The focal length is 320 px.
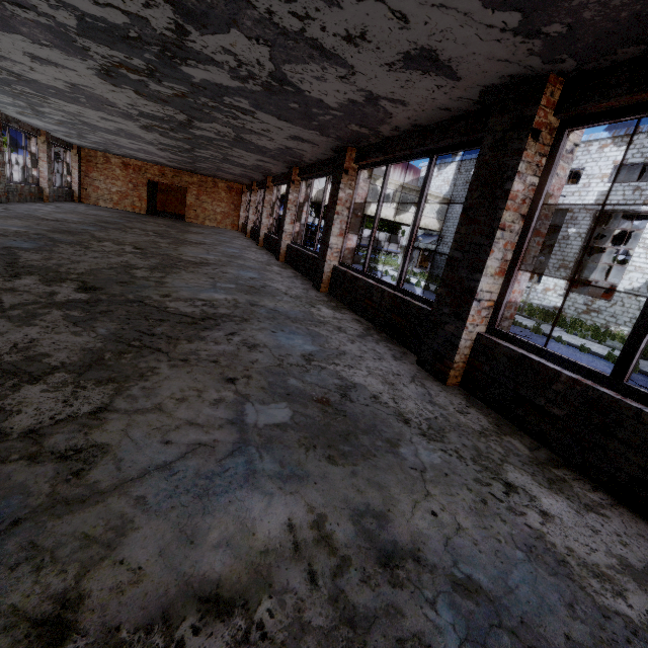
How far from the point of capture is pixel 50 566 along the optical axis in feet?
4.27

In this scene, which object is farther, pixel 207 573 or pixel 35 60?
pixel 35 60

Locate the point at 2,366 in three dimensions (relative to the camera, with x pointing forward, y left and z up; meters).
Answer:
(2.51, 2.49, -0.33)

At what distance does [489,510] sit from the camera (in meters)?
2.06

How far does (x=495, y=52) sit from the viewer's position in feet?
9.22

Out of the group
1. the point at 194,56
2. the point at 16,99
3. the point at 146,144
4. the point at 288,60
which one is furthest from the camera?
the point at 146,144

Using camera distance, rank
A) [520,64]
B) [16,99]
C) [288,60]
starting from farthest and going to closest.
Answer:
[16,99] > [288,60] > [520,64]

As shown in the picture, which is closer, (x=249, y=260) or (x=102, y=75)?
(x=102, y=75)

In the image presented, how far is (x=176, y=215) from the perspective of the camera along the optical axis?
2794 centimetres

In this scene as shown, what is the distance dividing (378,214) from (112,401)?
532 cm

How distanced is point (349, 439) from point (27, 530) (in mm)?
1830

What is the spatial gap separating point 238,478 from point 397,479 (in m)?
1.04

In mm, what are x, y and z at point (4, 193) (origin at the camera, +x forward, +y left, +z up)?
(12266, 12093, 4925)

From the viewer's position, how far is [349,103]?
459 cm

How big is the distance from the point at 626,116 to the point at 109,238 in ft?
35.8

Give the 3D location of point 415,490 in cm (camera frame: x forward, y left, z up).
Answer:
(210, -59, -108)

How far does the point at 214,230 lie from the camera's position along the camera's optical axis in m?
19.8

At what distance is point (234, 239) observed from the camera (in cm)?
1664

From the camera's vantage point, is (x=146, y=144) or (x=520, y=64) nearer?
(x=520, y=64)

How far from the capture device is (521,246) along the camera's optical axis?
11.2ft

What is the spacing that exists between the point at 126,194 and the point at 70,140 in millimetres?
4331

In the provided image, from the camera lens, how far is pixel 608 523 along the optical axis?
215cm

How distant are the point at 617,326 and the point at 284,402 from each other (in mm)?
23249
